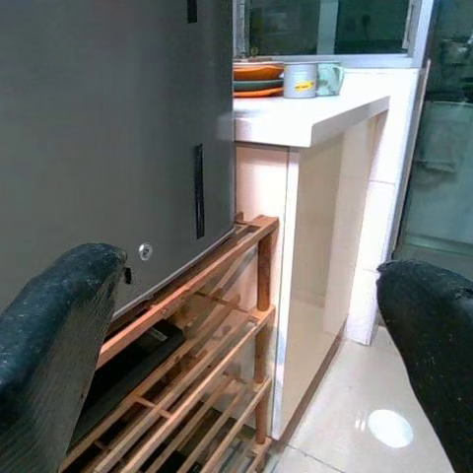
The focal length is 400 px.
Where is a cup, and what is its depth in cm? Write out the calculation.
Location: (301, 74)
Endpoints: (284, 80), (316, 80)
Apparent size = 316 - 284 = 32 px
Real size ≈ 7.5 cm
Distance = focal length * real size / apparent size = 400 * 7.5 / 32 = 93.8 cm
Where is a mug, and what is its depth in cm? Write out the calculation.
Location: (331, 74)
Endpoints: (317, 78), (343, 78)
Apparent size = 343 - 317 = 26 px
Real size ≈ 6.2 cm
Distance = focal length * real size / apparent size = 400 * 6.2 / 26 = 95.4 cm
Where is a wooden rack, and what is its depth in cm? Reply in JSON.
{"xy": [167, 411], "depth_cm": 55.1}
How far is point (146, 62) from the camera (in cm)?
39.5
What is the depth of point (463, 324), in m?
0.070
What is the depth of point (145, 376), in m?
0.512
